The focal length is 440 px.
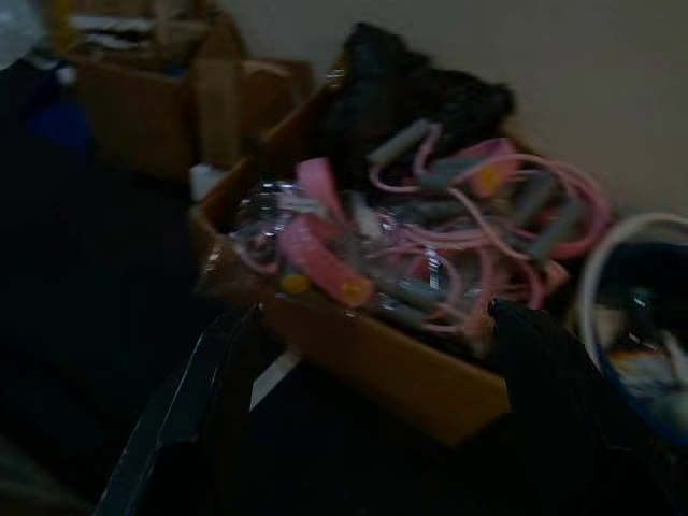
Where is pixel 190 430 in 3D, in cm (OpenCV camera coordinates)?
(-2.3, 2.6, 6.4)

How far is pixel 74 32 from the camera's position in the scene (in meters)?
0.885

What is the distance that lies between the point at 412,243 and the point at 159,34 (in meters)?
0.678

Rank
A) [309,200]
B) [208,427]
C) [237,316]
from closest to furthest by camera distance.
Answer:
1. [208,427]
2. [237,316]
3. [309,200]

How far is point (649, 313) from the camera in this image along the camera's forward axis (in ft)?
2.066

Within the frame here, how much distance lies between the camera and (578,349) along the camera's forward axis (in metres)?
0.082

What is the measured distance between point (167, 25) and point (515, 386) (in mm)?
987

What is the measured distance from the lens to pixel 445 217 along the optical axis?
0.572 meters

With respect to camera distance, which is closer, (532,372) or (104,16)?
(532,372)

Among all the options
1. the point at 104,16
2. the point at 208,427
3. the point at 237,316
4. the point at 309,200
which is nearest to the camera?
the point at 208,427

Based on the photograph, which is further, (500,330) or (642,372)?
(642,372)

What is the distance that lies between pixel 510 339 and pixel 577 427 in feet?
0.096

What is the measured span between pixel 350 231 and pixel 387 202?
0.081 meters

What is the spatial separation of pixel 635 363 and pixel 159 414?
27.22 inches

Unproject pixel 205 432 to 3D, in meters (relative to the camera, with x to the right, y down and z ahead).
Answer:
(-0.021, 0.027, 0.065)

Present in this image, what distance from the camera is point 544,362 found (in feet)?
0.266

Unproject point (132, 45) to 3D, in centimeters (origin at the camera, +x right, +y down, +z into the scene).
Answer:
(-41.8, -40.5, 85.9)

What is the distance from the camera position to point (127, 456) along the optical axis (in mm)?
64

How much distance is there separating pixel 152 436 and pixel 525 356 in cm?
7.0

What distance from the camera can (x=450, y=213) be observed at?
56.8 centimetres

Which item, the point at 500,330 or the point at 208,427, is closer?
the point at 208,427

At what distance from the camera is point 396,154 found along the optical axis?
0.634 metres

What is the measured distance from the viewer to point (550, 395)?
7.8 cm
